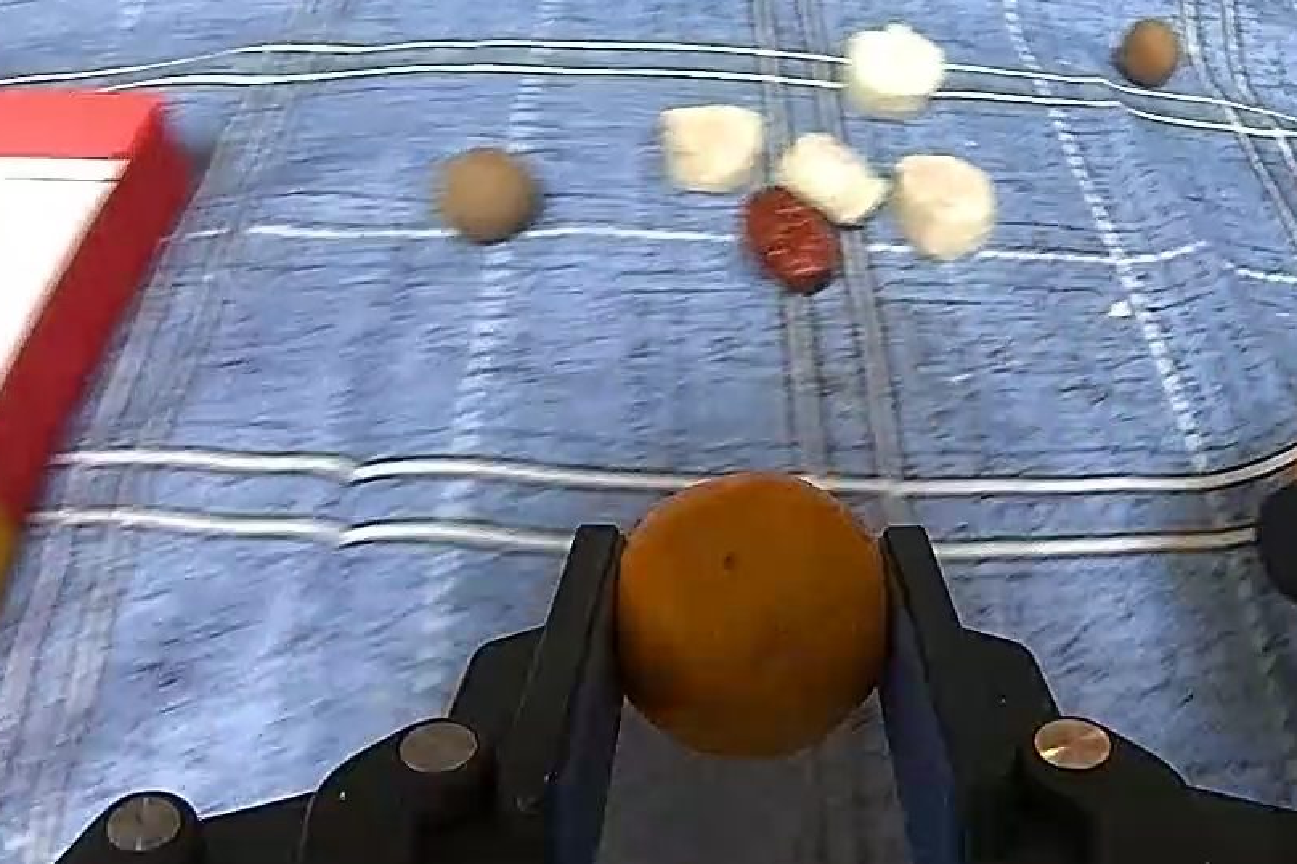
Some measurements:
Prompt: If this scene were split into depth-ordered layers for compositing, would the layer for the orange at x=745, y=583 sit above the layer for the wrinkled dark red date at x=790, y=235?
A. no
B. yes
Response: B. yes

Prompt: If rows were numbered upward starting from the bottom edge, which of the wrinkled dark red date or the orange at x=745, y=583 would be in a higher-numbered row?
A. the orange
B. the wrinkled dark red date
Response: B. the wrinkled dark red date

Prompt: If depth is the z coordinate along the optical axis, pointing away from the lens, is the depth of the orange at x=745, y=583 lower than that of the wrinkled dark red date?
A. no
B. yes
Response: B. yes

